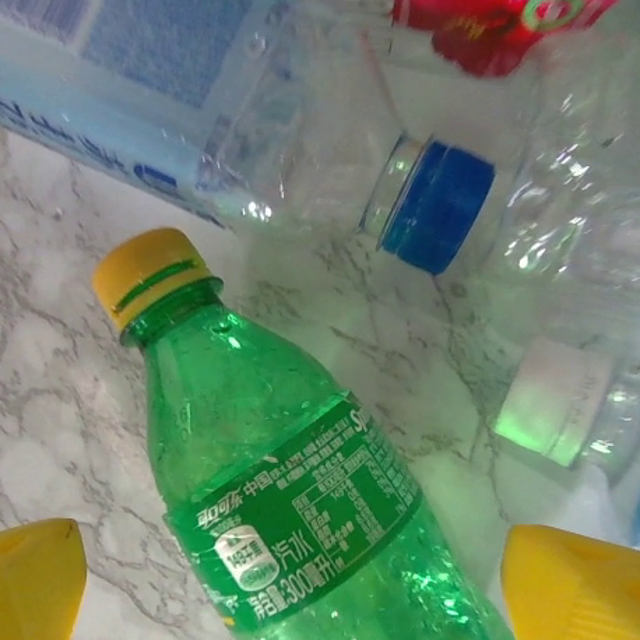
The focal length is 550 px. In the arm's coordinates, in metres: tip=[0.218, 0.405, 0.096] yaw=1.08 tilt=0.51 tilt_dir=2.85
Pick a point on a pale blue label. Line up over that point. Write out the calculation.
Pale blue label: pixel (97, 69)
Where the gripper would land: (306, 517)
Gap right in the picture: about -0.050 m
Gap up in the picture: about 0.102 m
Picture right, in the arm's axes = (cos(yaw), sin(yaw)) = (cos(1.08), sin(1.08)) = (0.471, 0.882)
Picture up, in the arm's axes = (-sin(yaw), cos(yaw)) = (-0.882, 0.471)
Move = gap right * picture right + gap up * picture up = -0.050 * (0.471, 0.882) + 0.102 * (-0.882, 0.471) = (-0.114, 0.004) m
Goal = tip + move = (0.218, 0.405) + (-0.114, 0.004) = (0.104, 0.409) m
Length of the move = sqrt((-0.114)^2 + 0.004^2) = 0.114 m
Lined up already (within 0.02 m)? 0.114 >= 0.02, so no
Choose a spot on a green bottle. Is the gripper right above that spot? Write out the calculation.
Green bottle: pixel (291, 516)
Where the gripper would land: (306, 517)
Gap right in the picture: about -0.004 m
Gap up in the picture: about 0.000 m
Picture right, in the arm's axes = (cos(yaw), sin(yaw)) = (cos(1.08), sin(1.08)) = (0.471, 0.882)
Picture up, in the arm's axes = (-sin(yaw), cos(yaw)) = (-0.882, 0.471)
Move = gap right * picture right + gap up * picture up = -0.004 * (0.471, 0.882) + 0.000 * (-0.882, 0.471) = (-0.002, -0.004) m
Goal = tip + move = (0.218, 0.405) + (-0.002, -0.004) = (0.216, 0.401) m
Length of the move = sqrt((-0.002)^2 + (-0.004)^2) = 0.004 m
Lined up (within 0.02 m)? 0.004 < 0.02, so yes
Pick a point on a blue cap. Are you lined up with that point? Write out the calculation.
Blue cap: pixel (438, 207)
Where the gripper would land: (306, 517)
Gap right in the picture: about 0.030 m
Gap up in the picture: about 0.071 m
Picture right, in the arm's axes = (cos(yaw), sin(yaw)) = (cos(1.08), sin(1.08)) = (0.471, 0.882)
Picture up, in the arm's axes = (-sin(yaw), cos(yaw)) = (-0.882, 0.471)
Move = gap right * picture right + gap up * picture up = 0.030 * (0.471, 0.882) + 0.071 * (-0.882, 0.471) = (-0.048, 0.060) m
Goal = tip + move = (0.218, 0.405) + (-0.048, 0.060) = (0.170, 0.465) m
Length of the move = sqrt((-0.048)^2 + 0.060^2) = 0.077 m
Lined up (within 0.02 m)? 0.077 >= 0.02, so no
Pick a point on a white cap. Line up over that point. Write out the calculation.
White cap: pixel (555, 404)
Where the gripper would land: (306, 517)
Gap right in the picture: about 0.059 m
Gap up in the picture: about 0.023 m
Picture right, in the arm's axes = (cos(yaw), sin(yaw)) = (cos(1.08), sin(1.08)) = (0.471, 0.882)
Picture up, in the arm's axes = (-sin(yaw), cos(yaw)) = (-0.882, 0.471)
Move = gap right * picture right + gap up * picture up = 0.059 * (0.471, 0.882) + 0.023 * (-0.882, 0.471) = (0.008, 0.063) m
Goal = tip + move = (0.218, 0.405) + (0.008, 0.063) = (0.226, 0.468) m
Length of the move = sqrt(0.008^2 + 0.063^2) = 0.064 m
Lined up already (within 0.02 m)? 0.064 >= 0.02, so no
